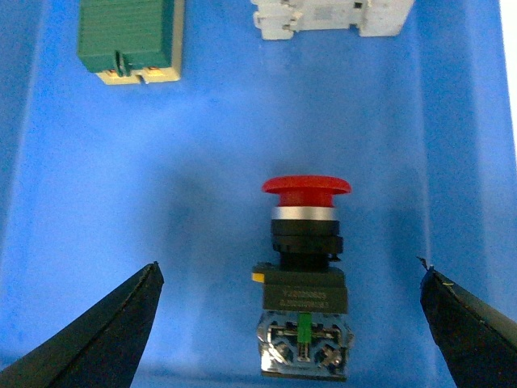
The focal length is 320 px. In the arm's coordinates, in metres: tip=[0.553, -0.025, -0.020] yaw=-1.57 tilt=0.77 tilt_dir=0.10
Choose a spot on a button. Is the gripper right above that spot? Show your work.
Button: pixel (303, 291)
Where the gripper would land: (285, 268)
Offset right in the picture ≈ 0.007 m
Offset up in the picture ≈ -0.008 m
Picture right, in the arm's axes = (cos(yaw), sin(yaw)) = (cos(-1.57), sin(-1.57)) = (0.001, -1.000)
Picture up, in the arm's axes = (-sin(yaw), cos(yaw)) = (1.000, 0.001)
Move = offset right * picture right + offset up * picture up = 0.007 * (0.001, -1.000) + (-0.008) * (1.000, 0.001) = (-0.008, -0.007) m
Target = tip + move = (0.553, -0.025) + (-0.008, -0.007) = (0.545, -0.032) m
Distance to move = sqrt((-0.008)^2 + (-0.007)^2) = 0.011 m
Lined up (within 0.02 m)? 0.011 < 0.02, so yes
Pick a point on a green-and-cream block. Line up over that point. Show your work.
Green-and-cream block: pixel (130, 40)
Where the gripper would land: (285, 268)
Offset right in the picture ≈ -0.078 m
Offset up in the picture ≈ 0.110 m
Picture right, in the arm's axes = (cos(yaw), sin(yaw)) = (cos(-1.57), sin(-1.57)) = (0.001, -1.000)
Picture up, in the arm's axes = (-sin(yaw), cos(yaw)) = (1.000, 0.001)
Move = offset right * picture right + offset up * picture up = -0.078 * (0.001, -1.000) + 0.110 * (1.000, 0.001) = (0.110, 0.078) m
Target = tip + move = (0.553, -0.025) + (0.110, 0.078) = (0.663, 0.053) m
Distance to move = sqrt(0.110^2 + 0.078^2) = 0.135 m
Already lined up (within 0.02 m)? 0.135 >= 0.02, so no
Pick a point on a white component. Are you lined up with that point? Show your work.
White component: pixel (328, 15)
Where the gripper would land: (285, 268)
Offset right in the picture ≈ 0.023 m
Offset up in the picture ≈ 0.134 m
Picture right, in the arm's axes = (cos(yaw), sin(yaw)) = (cos(-1.57), sin(-1.57)) = (0.001, -1.000)
Picture up, in the arm's axes = (-sin(yaw), cos(yaw)) = (1.000, 0.001)
Move = offset right * picture right + offset up * picture up = 0.023 * (0.001, -1.000) + 0.134 * (1.000, 0.001) = (0.134, -0.023) m
Target = tip + move = (0.553, -0.025) + (0.134, -0.023) = (0.687, -0.048) m
Distance to move = sqrt(0.134^2 + (-0.023)^2) = 0.136 m
Lined up (within 0.02 m)? 0.136 >= 0.02, so no
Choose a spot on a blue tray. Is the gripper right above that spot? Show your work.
Blue tray: pixel (161, 202)
Where the gripper would land: (285, 268)
Offset right in the picture ≈ -0.067 m
Offset up in the picture ≈ 0.035 m
Picture right, in the arm's axes = (cos(yaw), sin(yaw)) = (cos(-1.57), sin(-1.57)) = (0.001, -1.000)
Picture up, in the arm's axes = (-sin(yaw), cos(yaw)) = (1.000, 0.001)
Move = offset right * picture right + offset up * picture up = -0.067 * (0.001, -1.000) + 0.035 * (1.000, 0.001) = (0.035, 0.067) m
Target = tip + move = (0.553, -0.025) + (0.035, 0.067) = (0.588, 0.042) m
Distance to move = sqrt(0.035^2 + 0.067^2) = 0.076 m
Lined up (within 0.02 m)? 0.076 >= 0.02, so no
